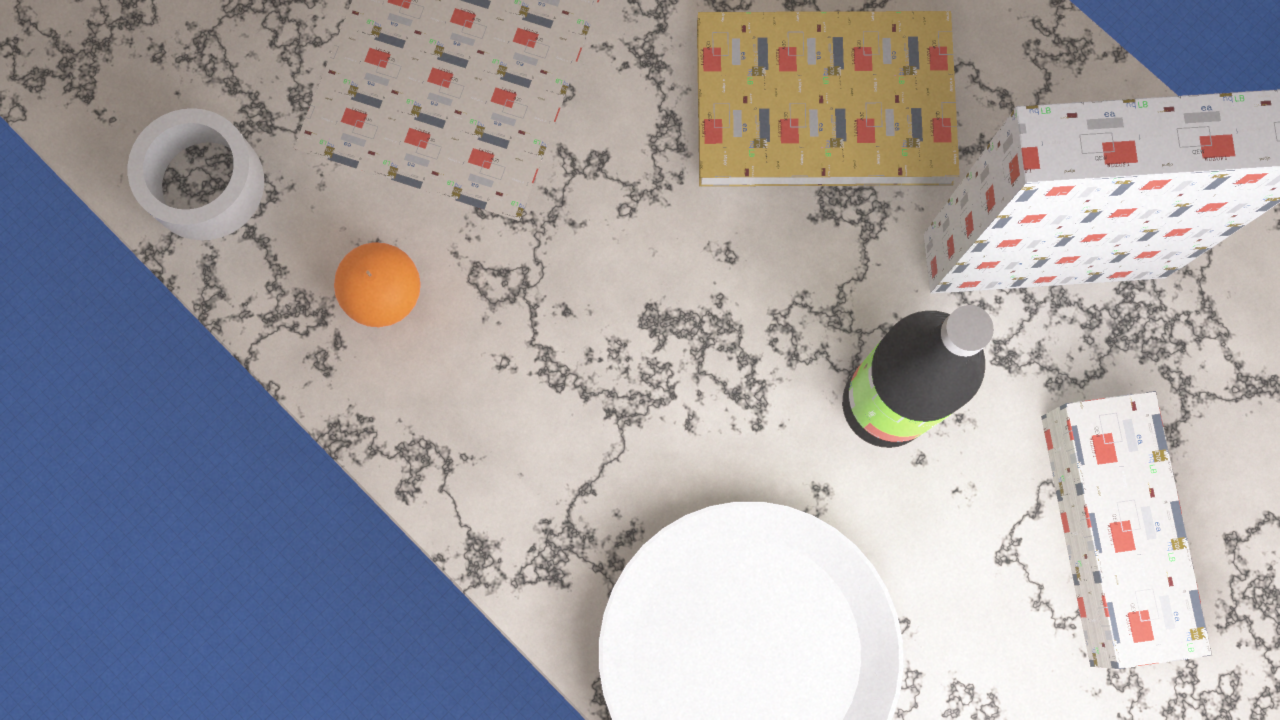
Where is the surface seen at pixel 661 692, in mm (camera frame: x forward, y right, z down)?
(1133, 17, 270)

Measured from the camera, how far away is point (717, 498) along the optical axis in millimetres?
1167

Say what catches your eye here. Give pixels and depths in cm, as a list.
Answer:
- bottle (918,375): 96.4 cm

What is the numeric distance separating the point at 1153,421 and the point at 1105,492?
0.070m

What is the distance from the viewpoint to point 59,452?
1.881 metres

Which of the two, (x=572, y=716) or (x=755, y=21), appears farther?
(x=572, y=716)

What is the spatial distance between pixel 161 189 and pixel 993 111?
2.401ft

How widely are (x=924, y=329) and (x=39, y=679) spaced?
137.7 cm

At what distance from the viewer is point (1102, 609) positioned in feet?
3.581

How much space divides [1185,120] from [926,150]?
308 mm

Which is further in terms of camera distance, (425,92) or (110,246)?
(110,246)

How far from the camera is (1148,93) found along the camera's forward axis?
123.6 centimetres

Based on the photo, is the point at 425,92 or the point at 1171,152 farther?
the point at 425,92

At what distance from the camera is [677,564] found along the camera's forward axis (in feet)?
3.781

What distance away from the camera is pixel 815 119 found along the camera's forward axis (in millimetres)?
1204

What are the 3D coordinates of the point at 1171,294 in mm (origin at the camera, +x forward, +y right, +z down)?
(1201, 457, -56)

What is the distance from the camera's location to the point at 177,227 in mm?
1173

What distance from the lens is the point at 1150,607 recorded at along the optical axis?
3.549ft
